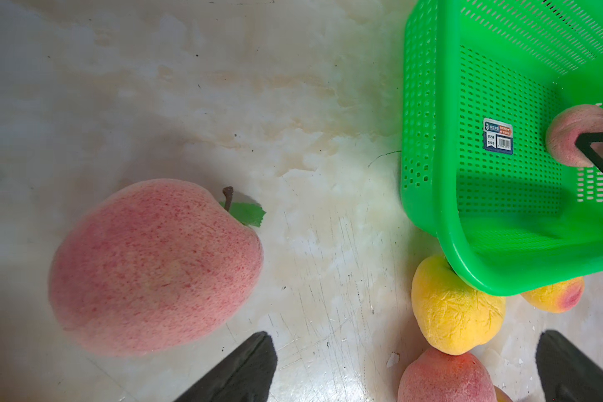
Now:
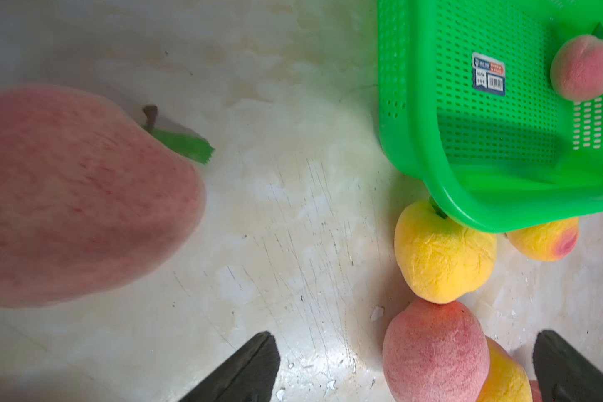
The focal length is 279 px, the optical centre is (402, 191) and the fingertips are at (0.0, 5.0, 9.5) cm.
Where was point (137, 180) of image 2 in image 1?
[226, 258]
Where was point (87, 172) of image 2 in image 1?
[196, 256]
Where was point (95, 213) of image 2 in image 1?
[198, 287]
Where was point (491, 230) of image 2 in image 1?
[499, 294]
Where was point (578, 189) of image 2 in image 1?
[582, 246]
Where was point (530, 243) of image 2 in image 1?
[536, 295]
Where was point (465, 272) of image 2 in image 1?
[477, 328]
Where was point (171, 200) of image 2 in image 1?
[246, 270]
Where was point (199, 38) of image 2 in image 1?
[261, 122]
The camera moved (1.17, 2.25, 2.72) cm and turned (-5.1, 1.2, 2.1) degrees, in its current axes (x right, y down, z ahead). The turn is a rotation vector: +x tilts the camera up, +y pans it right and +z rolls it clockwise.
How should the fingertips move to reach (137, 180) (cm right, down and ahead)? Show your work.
Same point in image 1: (226, 258)
Lens distortion: small
Corrected for the turn = (226, 258) rotated by (5.1, -1.2, -2.1) degrees = (223, 239)
Parallax in x = 223 - 137 = 86 px
Pixels from centre = 223 - 402 = -179 px
Depth = (focal length * move right - pixels from centre * move ahead) / parallax = (279 * 1.17 - (-179) * 2.72) / 86 = (326.43 - (-486.88)) / 86 = 813.31 / 86 = 9.5 cm
Right of the camera = (x - centre x) * depth / focal length = (137 - 402) * 9.5 / 279 = -9.0 cm
Down from the camera = (y - centre y) * depth / focal length = (180 - 191) * 9.5 / 279 = -0.4 cm
From the fingertips = (right, down, depth) - fingertips = (-9.0, -0.4, 9.5) - (0.0, 5.0, 9.5) = (-9.0, -5.4, 0.0) cm
Is that point where the fingertips would close? no
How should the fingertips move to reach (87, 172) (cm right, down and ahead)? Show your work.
Same point in image 1: (196, 256)
Lens distortion: small
Corrected for the turn = (196, 256) rotated by (5.1, -1.2, -2.1) degrees = (193, 239)
Parallax in x = 193 - 87 = 106 px
Pixels from centre = 193 - 402 = -209 px
Depth = (focal length * move right - pixels from centre * move ahead) / parallax = (279 * 1.17 - (-209) * 2.72) / 106 = (326.43 - (-568.48)) / 106 = 894.91 / 106 = 8.4 cm
Right of the camera = (x - centre x) * depth / focal length = (87 - 402) * 8.4 / 279 = -9.5 cm
Down from the camera = (y - centre y) * depth / focal length = (172 - 191) * 8.4 / 279 = -0.6 cm
From the fingertips = (right, down, depth) - fingertips = (-9.5, -0.6, 8.4) - (0.0, 5.0, 9.5) = (-9.5, -5.6, -1.1) cm
Is that point where the fingertips would close? no
